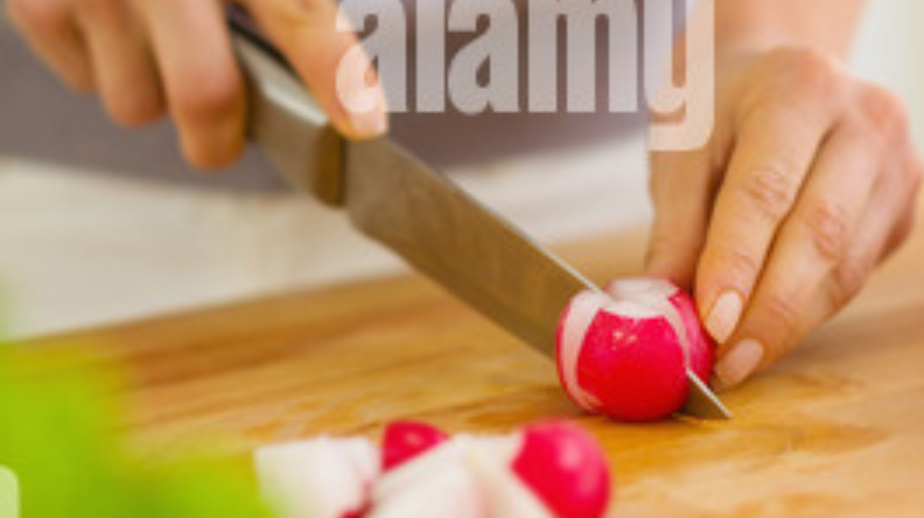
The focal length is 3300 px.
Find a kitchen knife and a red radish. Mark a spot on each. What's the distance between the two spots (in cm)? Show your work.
Kitchen knife: pixel (411, 208), depth ≈ 91.6 cm
Red radish: pixel (631, 348), depth ≈ 84.9 cm
Difference in the image plane ≈ 6.8 cm
Depth difference = 91.6 − 84.9 = 6.7 cm
Distance = √(difference in the image plane² + depth difference²) = √(6.8² + 6.7²) = 9.5 cm
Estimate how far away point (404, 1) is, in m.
1.06
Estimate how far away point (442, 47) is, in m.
1.07
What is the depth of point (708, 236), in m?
0.90
